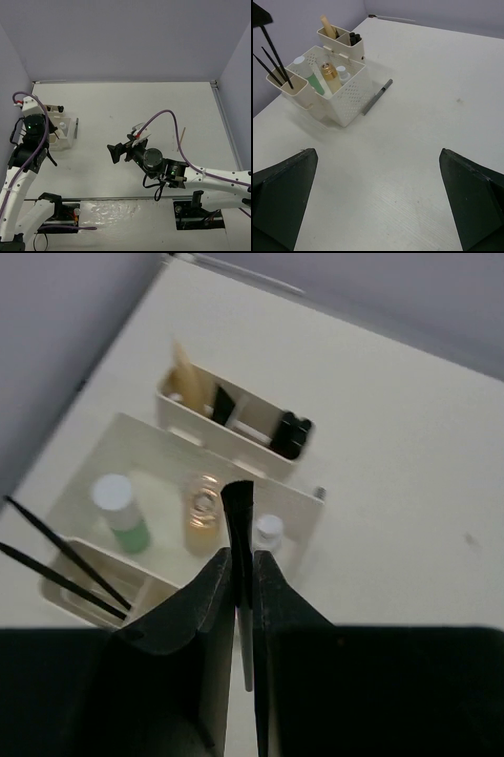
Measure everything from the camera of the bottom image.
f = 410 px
The image puts the white tray @ (145, 431) at a depth of 14.4 inches.
Seen from the camera, the thin black pencil @ (238, 516) lies at a depth of 4.7 inches.
Depth comparison of the point at (207, 648) and the point at (234, 394): the farther is the point at (234, 394).
Between the point at (256, 392) and the point at (420, 604), the nearer to the camera turns out to be the point at (420, 604).
In the real scene, the point at (207, 648) and the thin black pencil @ (238, 516) are separated by 1.7 inches, point to point.
In camera coordinates, the point at (425, 429) has a depth of 20.3 inches.
The direct distance between the white tray @ (145, 431) and the point at (420, 604) works out to 12.8 inches.
The distance from the camera to the point at (115, 485) is 12.1 inches.
